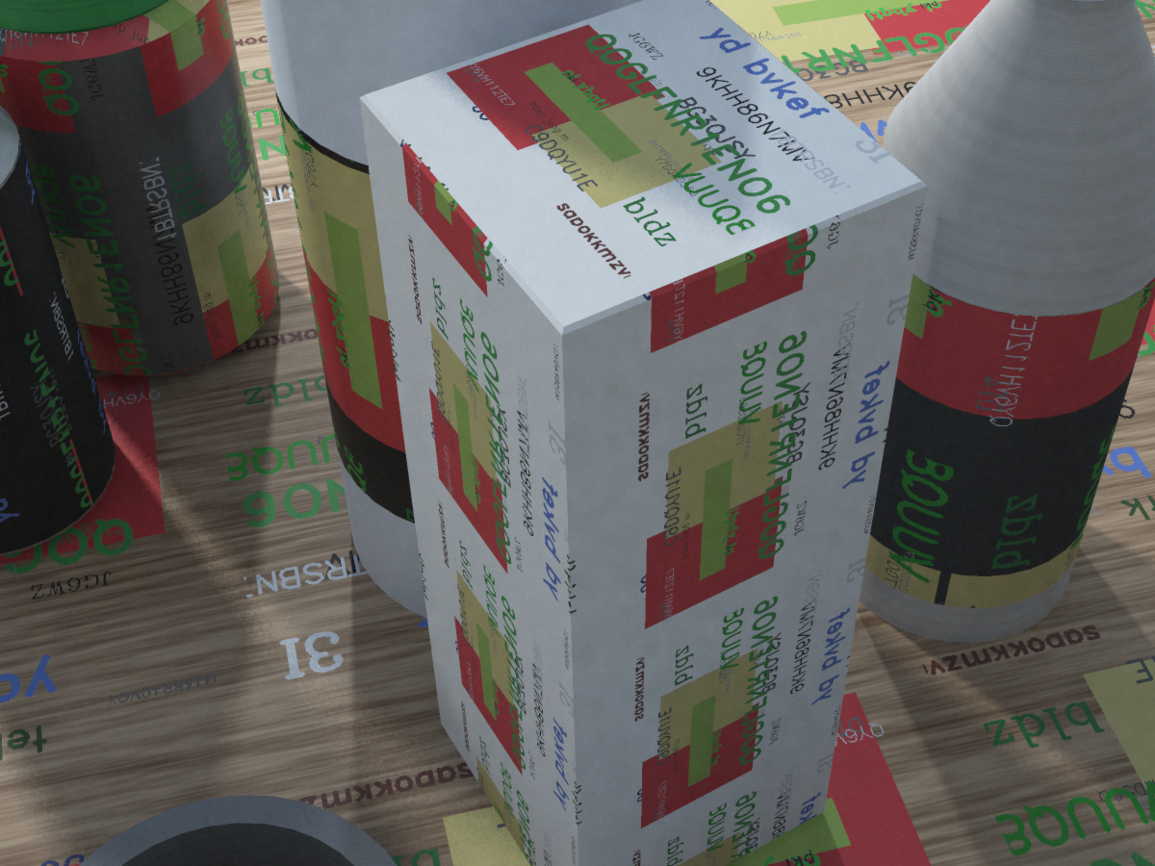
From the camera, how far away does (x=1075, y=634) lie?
0.465m

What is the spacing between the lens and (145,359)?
20.72 inches

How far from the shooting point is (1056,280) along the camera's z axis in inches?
14.55

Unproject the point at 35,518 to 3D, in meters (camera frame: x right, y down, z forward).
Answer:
(-0.152, 0.024, 0.480)

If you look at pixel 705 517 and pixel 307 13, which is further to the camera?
pixel 307 13

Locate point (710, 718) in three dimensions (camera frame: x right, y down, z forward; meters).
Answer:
(0.028, 0.061, 0.365)

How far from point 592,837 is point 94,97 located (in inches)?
9.32

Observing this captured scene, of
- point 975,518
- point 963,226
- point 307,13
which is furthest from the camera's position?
point 975,518

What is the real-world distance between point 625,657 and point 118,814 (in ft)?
0.550

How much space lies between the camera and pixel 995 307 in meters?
0.378

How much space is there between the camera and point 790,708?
0.382m

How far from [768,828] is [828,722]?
38 mm

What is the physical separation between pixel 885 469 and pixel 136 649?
20.7cm

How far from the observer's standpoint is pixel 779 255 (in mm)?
277

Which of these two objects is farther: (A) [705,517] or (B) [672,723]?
(B) [672,723]

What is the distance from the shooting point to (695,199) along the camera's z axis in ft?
0.927

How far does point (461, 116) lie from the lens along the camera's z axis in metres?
0.299
